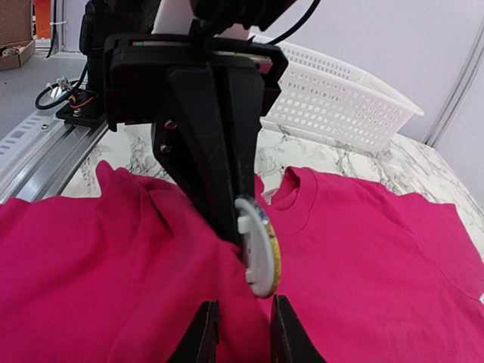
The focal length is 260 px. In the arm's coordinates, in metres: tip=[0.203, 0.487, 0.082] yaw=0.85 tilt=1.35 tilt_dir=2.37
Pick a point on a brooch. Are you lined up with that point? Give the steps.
Brooch: at (258, 257)
Going straight down, the gripper lands at: (238, 312)
Gap right in the picture ≈ 0.003 m
Gap up in the picture ≈ 0.013 m
Picture right, in the arm's axes = (cos(yaw), sin(yaw)) = (cos(0.85), sin(0.85)) = (0.660, 0.751)
Picture up, in the arm's axes = (-sin(yaw), cos(yaw)) = (-0.751, 0.660)
Move = gap right × picture right + gap up × picture up = 0.003 × (0.660, 0.751) + 0.013 × (-0.751, 0.660) = (-0.008, 0.011) m
New position = tip + move = (0.203, 0.487) + (-0.008, 0.011) = (0.195, 0.498) m
Length of the move = √((-0.008)² + 0.011²) = 0.014 m
Lined up (within 0.02 m)? 0.014 < 0.02, so yes
